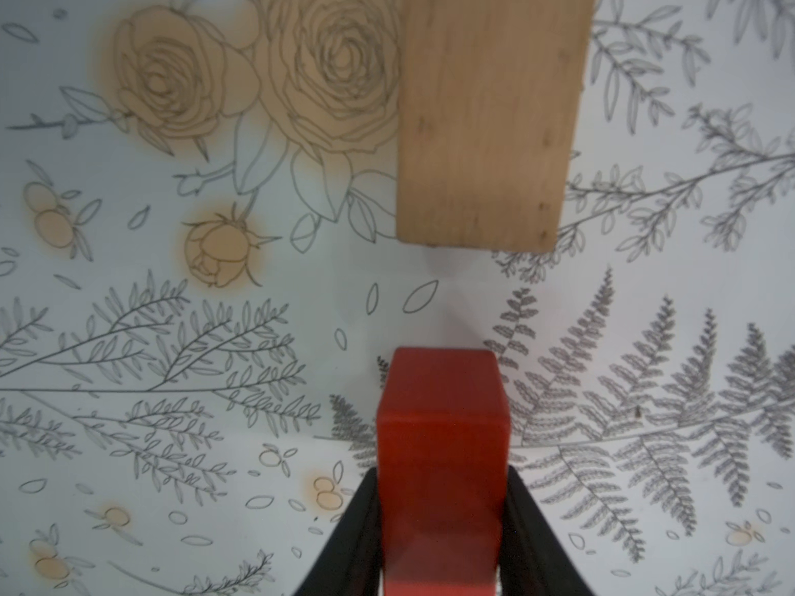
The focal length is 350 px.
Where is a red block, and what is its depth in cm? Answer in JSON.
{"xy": [442, 418], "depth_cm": 7.4}
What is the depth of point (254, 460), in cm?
11.5
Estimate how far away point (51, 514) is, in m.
0.125
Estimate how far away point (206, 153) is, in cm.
8.7
